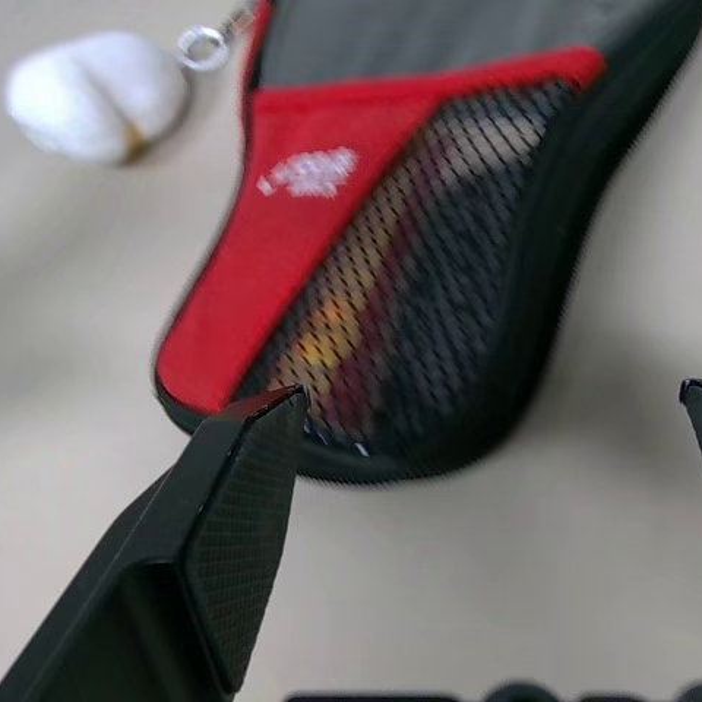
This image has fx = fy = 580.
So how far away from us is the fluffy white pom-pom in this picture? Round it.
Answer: about 0.22 metres
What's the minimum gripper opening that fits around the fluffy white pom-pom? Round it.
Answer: about 0.07 metres
